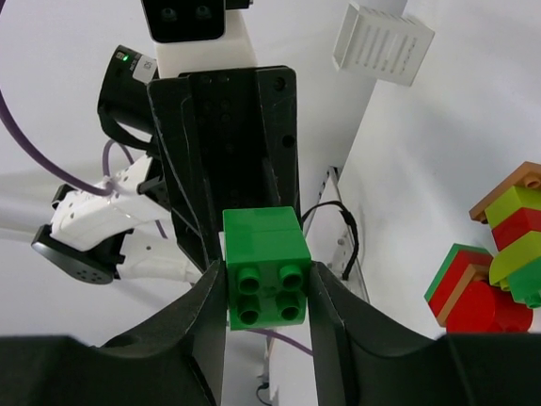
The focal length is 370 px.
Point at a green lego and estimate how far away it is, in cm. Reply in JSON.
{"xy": [267, 255], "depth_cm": 13.8}
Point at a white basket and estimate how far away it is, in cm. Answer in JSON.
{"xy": [380, 45], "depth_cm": 48.5}
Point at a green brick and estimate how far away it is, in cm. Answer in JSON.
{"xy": [518, 197], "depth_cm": 25.7}
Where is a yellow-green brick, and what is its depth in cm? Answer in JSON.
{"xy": [535, 244], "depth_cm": 23.6}
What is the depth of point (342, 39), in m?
0.553
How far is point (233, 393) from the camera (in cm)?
149.7
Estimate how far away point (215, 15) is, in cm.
19.9
